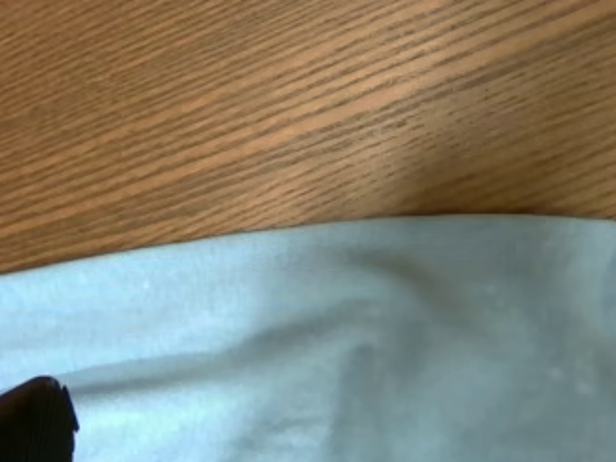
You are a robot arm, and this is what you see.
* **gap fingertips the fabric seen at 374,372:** 14cm
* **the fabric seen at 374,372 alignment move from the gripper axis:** right by 1cm; down by 8cm
